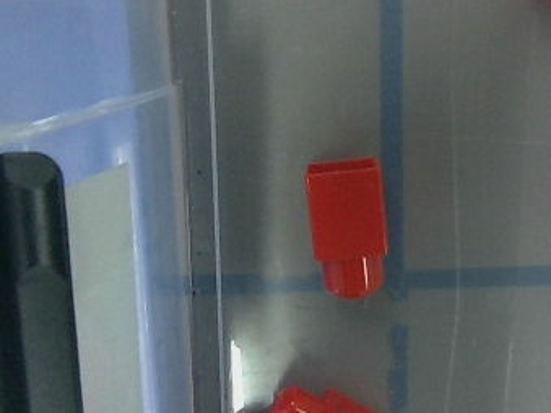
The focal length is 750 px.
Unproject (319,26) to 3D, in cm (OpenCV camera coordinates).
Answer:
(1.9, -7.7, 32.2)

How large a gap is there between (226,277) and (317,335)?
5.1cm

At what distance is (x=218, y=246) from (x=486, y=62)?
0.144 meters

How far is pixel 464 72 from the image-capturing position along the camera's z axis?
323 mm

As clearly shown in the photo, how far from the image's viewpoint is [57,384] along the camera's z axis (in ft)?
0.630

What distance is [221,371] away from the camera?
0.357 metres

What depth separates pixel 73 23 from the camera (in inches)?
9.21

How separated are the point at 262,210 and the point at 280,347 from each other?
0.216 feet

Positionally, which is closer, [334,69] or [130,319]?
[130,319]

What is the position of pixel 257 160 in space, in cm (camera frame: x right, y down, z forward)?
(-0.8, -2.0, 33.6)

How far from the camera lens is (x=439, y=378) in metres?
0.352

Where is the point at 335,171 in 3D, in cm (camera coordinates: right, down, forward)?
(2.4, -1.4, 30.5)

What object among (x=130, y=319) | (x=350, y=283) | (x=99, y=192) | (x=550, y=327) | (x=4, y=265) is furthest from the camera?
(x=550, y=327)

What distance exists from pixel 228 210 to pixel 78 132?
119 mm

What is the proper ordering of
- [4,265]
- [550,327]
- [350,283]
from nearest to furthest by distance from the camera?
1. [4,265]
2. [350,283]
3. [550,327]

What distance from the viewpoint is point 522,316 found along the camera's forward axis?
344mm

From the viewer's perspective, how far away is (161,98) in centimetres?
31.9

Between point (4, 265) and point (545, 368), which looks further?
point (545, 368)

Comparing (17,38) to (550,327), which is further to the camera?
(550,327)

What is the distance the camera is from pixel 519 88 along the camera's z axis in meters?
0.323

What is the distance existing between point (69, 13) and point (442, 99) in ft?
0.539

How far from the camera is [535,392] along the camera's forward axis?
0.351 metres

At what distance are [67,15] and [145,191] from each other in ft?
0.290
